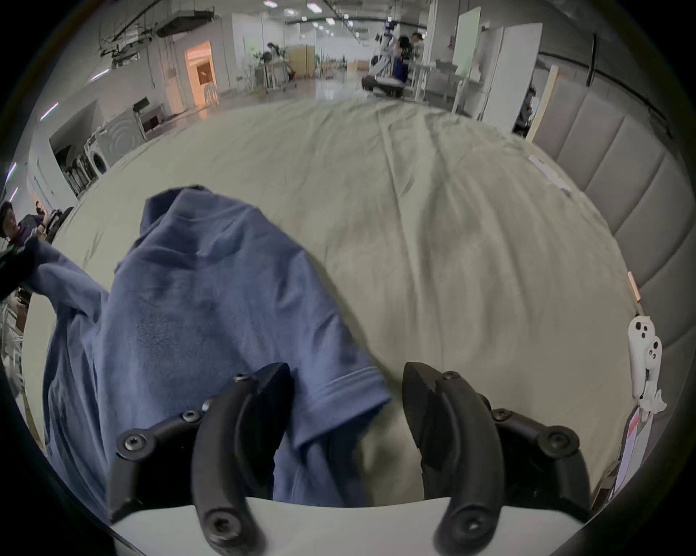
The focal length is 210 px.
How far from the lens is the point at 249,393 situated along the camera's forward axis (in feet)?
0.222

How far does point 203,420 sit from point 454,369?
12.5cm

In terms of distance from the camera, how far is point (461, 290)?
0.130 metres

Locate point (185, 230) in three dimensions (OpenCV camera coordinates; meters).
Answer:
(-0.156, -0.046, 0.154)

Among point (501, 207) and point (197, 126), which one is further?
point (197, 126)

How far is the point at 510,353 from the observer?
0.105 metres

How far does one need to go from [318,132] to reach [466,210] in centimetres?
25.0

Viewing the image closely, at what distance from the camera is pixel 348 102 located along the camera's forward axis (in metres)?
0.405

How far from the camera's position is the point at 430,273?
0.137 meters

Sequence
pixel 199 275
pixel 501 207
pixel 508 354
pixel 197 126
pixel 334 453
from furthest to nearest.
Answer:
pixel 197 126
pixel 501 207
pixel 199 275
pixel 508 354
pixel 334 453

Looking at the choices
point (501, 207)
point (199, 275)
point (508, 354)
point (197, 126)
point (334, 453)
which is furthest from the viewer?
point (197, 126)

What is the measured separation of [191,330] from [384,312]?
0.451 feet

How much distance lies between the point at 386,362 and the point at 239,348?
94 mm

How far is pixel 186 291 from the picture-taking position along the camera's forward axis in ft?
0.440

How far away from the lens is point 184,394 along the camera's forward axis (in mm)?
93

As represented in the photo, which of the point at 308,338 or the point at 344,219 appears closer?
the point at 308,338

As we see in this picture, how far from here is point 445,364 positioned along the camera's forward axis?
10.5 centimetres

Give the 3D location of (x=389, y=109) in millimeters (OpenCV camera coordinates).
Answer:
(97, -402, 376)

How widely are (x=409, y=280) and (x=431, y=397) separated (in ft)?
0.259

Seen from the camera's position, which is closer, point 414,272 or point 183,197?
point 414,272

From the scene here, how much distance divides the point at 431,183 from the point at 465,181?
5.7 cm

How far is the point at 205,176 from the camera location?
0.687 feet

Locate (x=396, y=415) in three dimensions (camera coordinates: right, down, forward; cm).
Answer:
(2.5, 7.3, 9.1)
